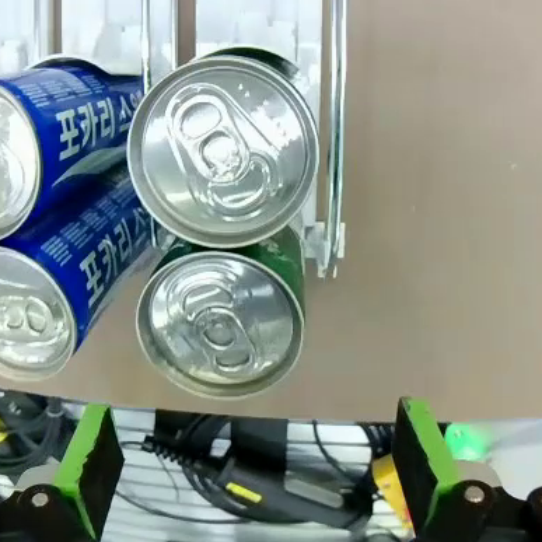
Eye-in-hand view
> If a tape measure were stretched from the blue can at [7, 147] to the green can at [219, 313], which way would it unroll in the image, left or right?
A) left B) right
B)
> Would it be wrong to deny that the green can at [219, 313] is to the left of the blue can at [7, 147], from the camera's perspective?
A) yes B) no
B)
